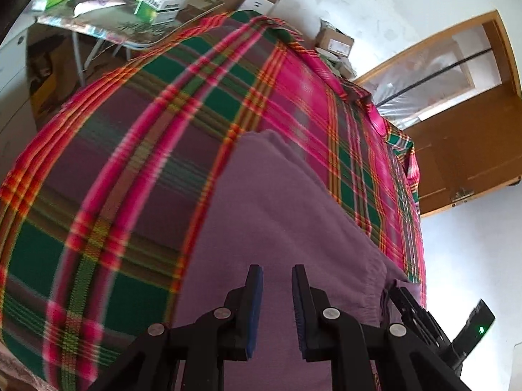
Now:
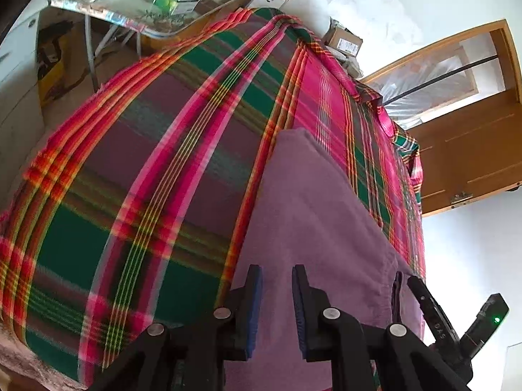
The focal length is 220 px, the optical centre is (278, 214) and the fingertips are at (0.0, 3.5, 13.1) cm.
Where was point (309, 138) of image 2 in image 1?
[275, 141]
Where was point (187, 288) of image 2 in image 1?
[136, 299]
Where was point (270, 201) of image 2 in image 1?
[225, 209]
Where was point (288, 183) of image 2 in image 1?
[247, 189]
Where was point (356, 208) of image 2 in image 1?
[329, 212]
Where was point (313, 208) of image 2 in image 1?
[276, 214]
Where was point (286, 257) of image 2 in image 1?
[242, 266]
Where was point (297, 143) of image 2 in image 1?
[259, 147]
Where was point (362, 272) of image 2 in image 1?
[338, 282]
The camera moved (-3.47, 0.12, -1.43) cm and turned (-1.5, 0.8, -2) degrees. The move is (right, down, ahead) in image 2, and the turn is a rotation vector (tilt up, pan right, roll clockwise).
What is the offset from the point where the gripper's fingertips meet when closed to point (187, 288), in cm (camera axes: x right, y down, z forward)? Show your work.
Same point in image 1: (136, 299)
Lens distortion: too large to triangulate
Depth ≈ 11.8 cm
Right of the camera ≈ -5.4 cm
Down from the camera ≈ 4.4 cm
Offset = (right, down, depth) - fingertips = (-5.4, 4.4, 11.8) - (0.0, 3.5, 13.1) = (-5.4, 0.9, -1.3) cm
Between the fingers? no
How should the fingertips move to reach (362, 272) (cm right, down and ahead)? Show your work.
Same point in image 1: (338, 282)
Lens distortion: too large to triangulate
Depth ≈ 20.4 cm
Right of the camera ≈ 8.5 cm
Down from the camera ≈ 5.9 cm
Offset = (right, down, depth) - fingertips = (8.5, 5.9, 20.4) - (0.0, 3.5, 13.1) = (8.5, 2.4, 7.3) cm
Between the fingers? no
